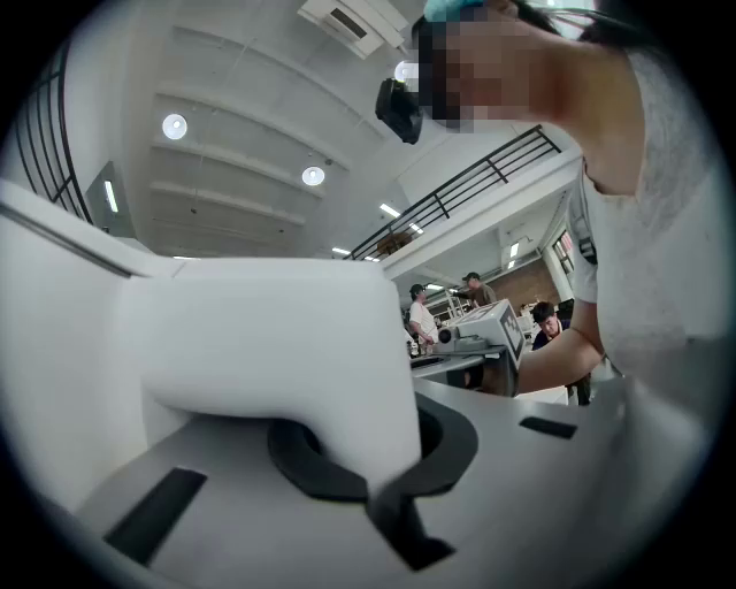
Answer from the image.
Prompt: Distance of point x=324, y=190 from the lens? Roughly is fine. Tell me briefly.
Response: The camera is separated from point x=324, y=190 by 12ft.

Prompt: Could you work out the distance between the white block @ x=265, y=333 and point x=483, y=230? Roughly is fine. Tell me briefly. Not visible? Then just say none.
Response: The real-world distance between the white block @ x=265, y=333 and point x=483, y=230 is approximately 9ft.

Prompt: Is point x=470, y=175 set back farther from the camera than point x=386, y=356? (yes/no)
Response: yes

